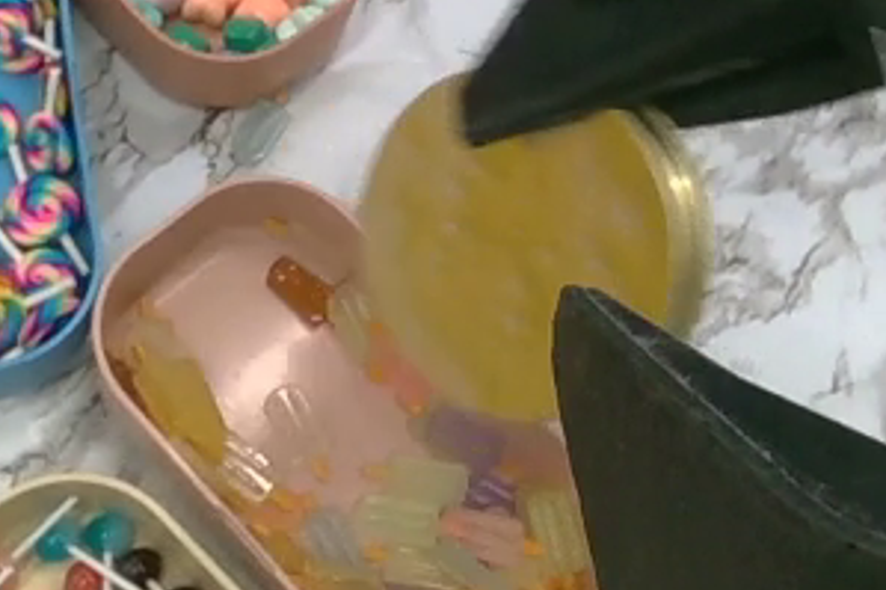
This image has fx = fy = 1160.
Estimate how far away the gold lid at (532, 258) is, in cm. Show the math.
Physical size ≈ 8.2 cm
Endpoints: (362, 225), (703, 291)
Size in pixels = √((703 - 362)² + (291 - 225)²) = 347 px
Distance = focal length · physical size / size in pixels = 1160 · 8.2 / 347 = 27.4 cm
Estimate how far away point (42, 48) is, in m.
0.430
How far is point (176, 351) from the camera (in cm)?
40.3
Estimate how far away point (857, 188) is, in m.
0.496
